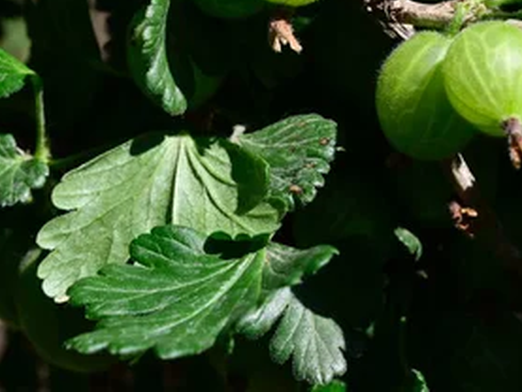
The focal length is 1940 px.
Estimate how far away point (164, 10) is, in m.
0.268
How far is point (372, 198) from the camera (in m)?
0.275
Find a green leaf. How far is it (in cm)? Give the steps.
Location: (149, 202)
Edge pixels: (38, 236), (262, 166)
Apparent span = sqrt((262 - 38)**2 + (236 - 166)**2) = 235 px
Physical span ~ 3.3 cm
Depth = focal length * physical span / apparent span = 1940 * 3.3 / 235 = 27.2 cm
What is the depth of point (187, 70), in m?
0.269
